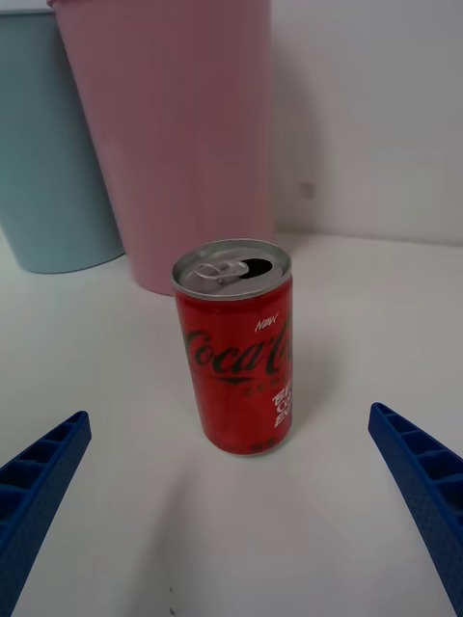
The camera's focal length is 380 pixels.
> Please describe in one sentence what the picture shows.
An opened red Coca-Cola Zero can stands on a white surface between two blue gripper fingers, with a pink container and a light blue container behind it.
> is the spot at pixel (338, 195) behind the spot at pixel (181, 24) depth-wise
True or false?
True.
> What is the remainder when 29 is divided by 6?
The remainder is 5
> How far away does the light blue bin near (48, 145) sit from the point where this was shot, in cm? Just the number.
33.8
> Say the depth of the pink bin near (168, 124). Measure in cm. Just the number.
26.3
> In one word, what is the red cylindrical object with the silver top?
Can
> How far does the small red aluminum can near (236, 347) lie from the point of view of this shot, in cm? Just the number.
15.5
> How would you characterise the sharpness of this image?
Somewhat soft and slightly blurred
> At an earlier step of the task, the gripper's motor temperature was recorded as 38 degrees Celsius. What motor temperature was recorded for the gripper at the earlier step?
The recorded motor temperature was 38 degrees Celsius.
